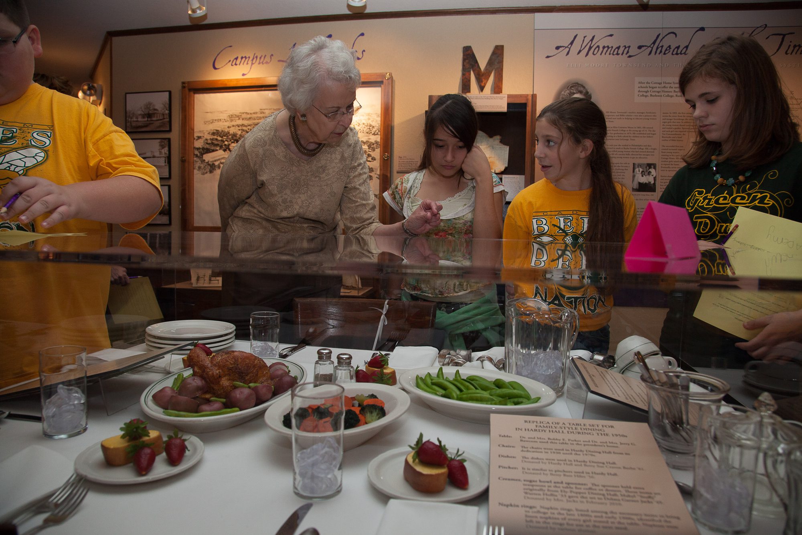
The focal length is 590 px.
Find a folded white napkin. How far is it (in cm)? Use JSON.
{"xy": [427, 518], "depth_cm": 75.0}
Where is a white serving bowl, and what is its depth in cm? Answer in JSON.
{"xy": [210, 421], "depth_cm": 94.7}
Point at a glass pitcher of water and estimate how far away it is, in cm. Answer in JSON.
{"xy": [540, 341], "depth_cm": 121.0}
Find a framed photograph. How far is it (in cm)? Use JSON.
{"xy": [240, 116], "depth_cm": 381.4}
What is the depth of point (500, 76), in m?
3.466
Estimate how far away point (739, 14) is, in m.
3.291
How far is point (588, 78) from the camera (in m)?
3.409
